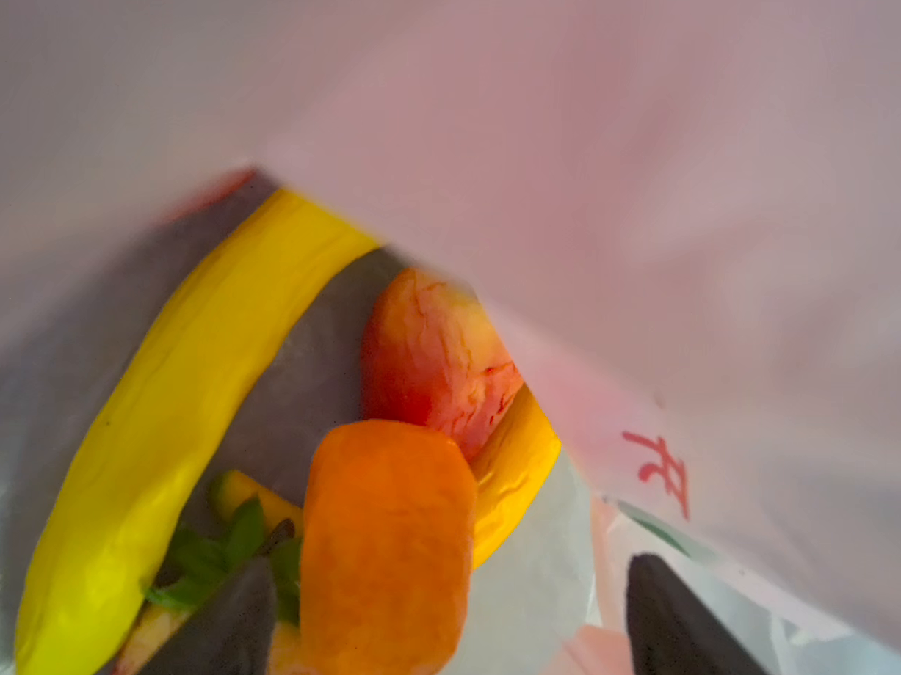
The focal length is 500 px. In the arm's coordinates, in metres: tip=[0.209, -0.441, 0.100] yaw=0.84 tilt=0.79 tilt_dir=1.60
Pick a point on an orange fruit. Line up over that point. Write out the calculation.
Orange fruit: pixel (387, 560)
Going straight down, the gripper lands at: (390, 555)
Error right in the image ≈ 0.000 m
Error up in the image ≈ -0.001 m
Image right, in the arm's axes = (cos(yaw), sin(yaw)) = (cos(0.84), sin(0.84)) = (0.667, 0.745)
Image up, in the arm's axes = (-sin(yaw), cos(yaw)) = (-0.745, 0.667)
Move = error right * image right + error up * image up = 0.000 * (0.667, 0.745) + (-0.001) * (-0.745, 0.667) = (0.001, -0.001) m
Target = tip + move = (0.209, -0.441) + (0.001, -0.001) = (0.210, -0.442) m
Distance to move = sqrt(0.001^2 + (-0.001)^2) = 0.001 m
Already lined up (within 0.02 m)? 0.001 < 0.02, so yes
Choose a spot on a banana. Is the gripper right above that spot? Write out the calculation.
Banana: pixel (184, 423)
Going straight down, the gripper lands at: (390, 555)
Error right in the image ≈ -0.035 m
Error up in the image ≈ 0.026 m
Image right, in the arm's axes = (cos(yaw), sin(yaw)) = (cos(0.84), sin(0.84)) = (0.667, 0.745)
Image up, in the arm's axes = (-sin(yaw), cos(yaw)) = (-0.745, 0.667)
Move = error right * image right + error up * image up = -0.035 * (0.667, 0.745) + 0.026 * (-0.745, 0.667) = (-0.043, -0.009) m
Target = tip + move = (0.209, -0.441) + (-0.043, -0.009) = (0.166, -0.450) m
Distance to move = sqrt((-0.043)^2 + (-0.009)^2) = 0.044 m
Lined up (within 0.02 m)? 0.044 >= 0.02, so no
